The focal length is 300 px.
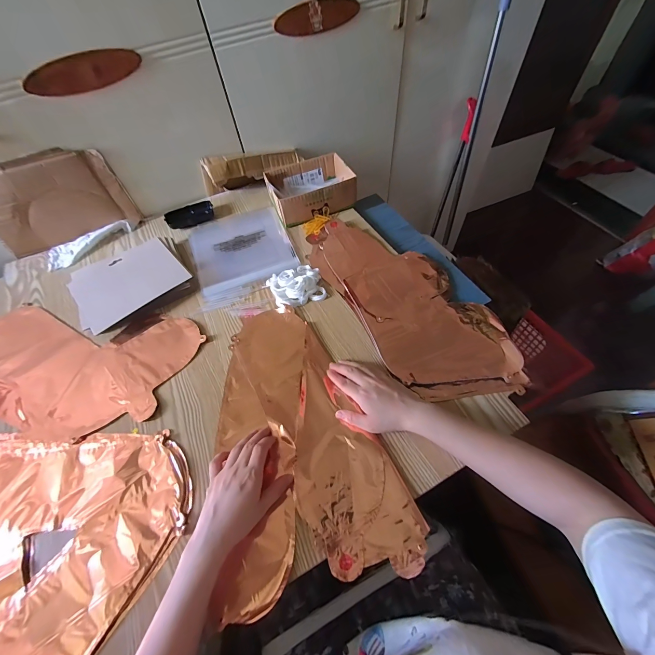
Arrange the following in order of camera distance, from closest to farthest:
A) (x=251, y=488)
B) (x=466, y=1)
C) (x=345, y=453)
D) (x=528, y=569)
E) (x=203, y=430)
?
(x=251, y=488) < (x=345, y=453) < (x=203, y=430) < (x=528, y=569) < (x=466, y=1)

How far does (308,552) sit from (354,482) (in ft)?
0.31

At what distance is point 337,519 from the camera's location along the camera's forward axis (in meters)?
0.37

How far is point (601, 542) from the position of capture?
277mm

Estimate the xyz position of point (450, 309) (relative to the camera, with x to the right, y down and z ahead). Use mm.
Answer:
(221, -32, 532)

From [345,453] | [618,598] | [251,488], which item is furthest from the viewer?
[345,453]

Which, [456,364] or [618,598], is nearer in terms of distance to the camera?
[618,598]

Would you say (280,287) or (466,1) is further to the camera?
(466,1)

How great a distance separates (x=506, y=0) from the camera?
0.72m

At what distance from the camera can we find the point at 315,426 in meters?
0.43

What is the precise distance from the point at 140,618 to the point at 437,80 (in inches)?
55.49

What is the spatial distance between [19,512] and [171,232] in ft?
1.87

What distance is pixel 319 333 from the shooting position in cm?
52.3

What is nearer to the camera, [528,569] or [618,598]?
[618,598]

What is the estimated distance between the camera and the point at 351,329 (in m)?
0.53

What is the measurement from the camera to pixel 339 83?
75.4 centimetres

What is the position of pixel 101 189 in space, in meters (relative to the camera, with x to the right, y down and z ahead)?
(-0.509, -0.312, 0.674)

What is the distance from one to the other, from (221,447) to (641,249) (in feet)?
6.77

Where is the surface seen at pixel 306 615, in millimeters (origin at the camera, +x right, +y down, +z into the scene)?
(-30, 421, 431)

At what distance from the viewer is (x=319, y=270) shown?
60.3 cm

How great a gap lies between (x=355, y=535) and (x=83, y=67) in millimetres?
866

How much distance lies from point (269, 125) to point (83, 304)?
59.3 centimetres

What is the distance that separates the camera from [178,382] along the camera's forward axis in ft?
1.62
